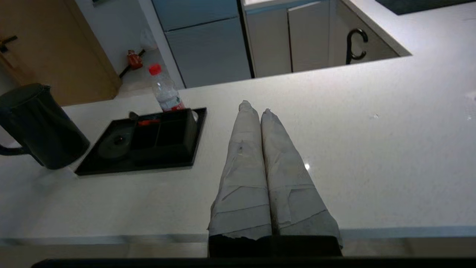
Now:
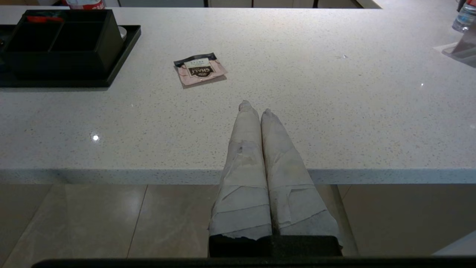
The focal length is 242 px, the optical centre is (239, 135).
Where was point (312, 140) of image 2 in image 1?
[351, 202]
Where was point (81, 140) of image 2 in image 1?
[182, 210]
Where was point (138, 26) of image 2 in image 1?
[205, 108]
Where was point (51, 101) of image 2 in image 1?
[157, 180]
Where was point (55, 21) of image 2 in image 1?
[155, 123]
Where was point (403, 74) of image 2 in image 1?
[433, 128]
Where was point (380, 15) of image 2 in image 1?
[410, 63]
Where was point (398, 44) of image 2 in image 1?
[428, 95]
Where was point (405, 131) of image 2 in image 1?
[434, 188]
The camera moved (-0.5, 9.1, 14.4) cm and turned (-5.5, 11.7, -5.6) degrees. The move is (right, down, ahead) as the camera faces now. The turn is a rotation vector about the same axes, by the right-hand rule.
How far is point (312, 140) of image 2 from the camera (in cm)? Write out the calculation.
Same point in image 1: (351, 202)
Lens distortion: small
With the camera's turn undone = (351, 202) rotated by (5.5, -11.7, 5.6) degrees = (289, 181)
Disparity in y = 181 - 140 = 41 px
Pixels from centre = 181 - 135 = 46 px
Depth = (focal length * move down - pixels from centre * move ahead) / disparity = (242 * 9.1 - 46 * 14.4) / 41 = (2202.2 - 662.4) / 41 = 1539.8 / 41 = 37.6 cm
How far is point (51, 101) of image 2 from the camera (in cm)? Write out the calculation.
Same point in image 1: (157, 180)
Lens distortion: small
With the camera's turn undone = (157, 180) rotated by (5.5, -11.7, 5.6) degrees = (95, 148)
Disparity in y = 148 - 101 = 47 px
Pixels from centre = 148 - 135 = 13 px
Depth = (focal length * move down - pixels from centre * move ahead) / disparity = (242 * 9.1 - 13 * 14.4) / 47 = (2202.2 - 187.2) / 47 = 2015 / 47 = 42.9 cm
